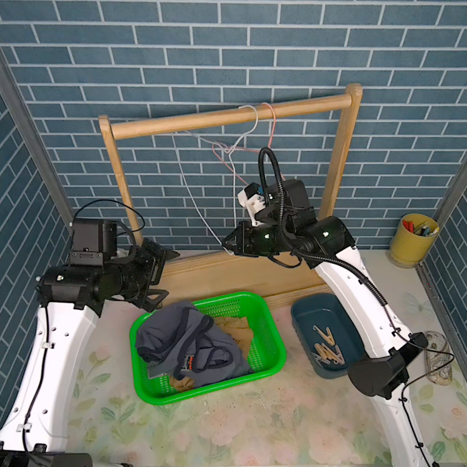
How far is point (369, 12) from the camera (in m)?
0.734
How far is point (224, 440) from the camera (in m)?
0.836
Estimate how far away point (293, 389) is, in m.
0.923
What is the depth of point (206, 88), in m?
0.851
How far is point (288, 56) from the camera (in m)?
0.798
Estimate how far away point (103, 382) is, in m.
0.932
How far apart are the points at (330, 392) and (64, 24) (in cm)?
105.4
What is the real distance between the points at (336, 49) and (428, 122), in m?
0.323
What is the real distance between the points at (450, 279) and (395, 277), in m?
0.159
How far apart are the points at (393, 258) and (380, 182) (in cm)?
27.5
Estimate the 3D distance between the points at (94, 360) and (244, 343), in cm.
41.9
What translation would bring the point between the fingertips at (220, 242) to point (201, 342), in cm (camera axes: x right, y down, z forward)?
-5.3, 23.4, 9.6
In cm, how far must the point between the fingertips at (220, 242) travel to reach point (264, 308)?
28.4
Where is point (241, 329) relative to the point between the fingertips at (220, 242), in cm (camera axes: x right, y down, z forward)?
4.5, 21.9, 21.7
